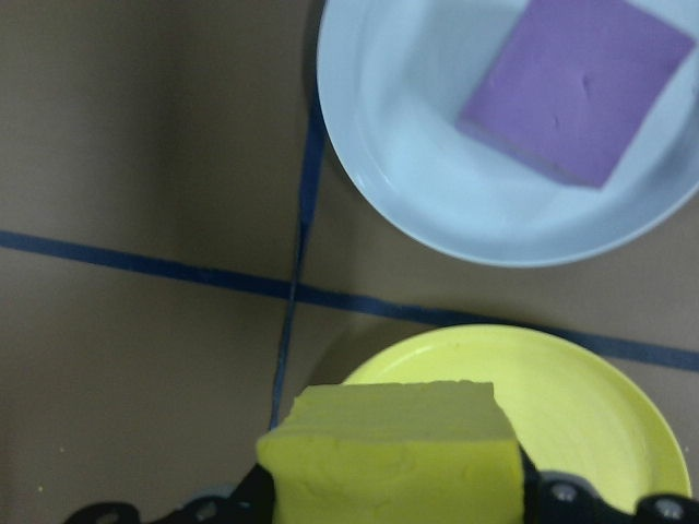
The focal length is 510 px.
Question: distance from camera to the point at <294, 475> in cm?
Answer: approx. 12.0 centimeters

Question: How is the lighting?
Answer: Rather dim, with soft shadows

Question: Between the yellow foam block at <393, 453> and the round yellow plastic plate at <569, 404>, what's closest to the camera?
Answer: the yellow foam block

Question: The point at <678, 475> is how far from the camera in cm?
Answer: approx. 25.1 centimeters

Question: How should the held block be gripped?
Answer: Grip it gently by its sides, since it looks soft and could dent.

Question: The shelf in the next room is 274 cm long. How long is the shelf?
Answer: 274 cm

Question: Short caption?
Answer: Foam blocks and two plates

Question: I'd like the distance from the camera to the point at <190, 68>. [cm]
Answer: approx. 26.9 centimeters

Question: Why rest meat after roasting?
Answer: Resting helps the meat keep its juices when it is sliced.

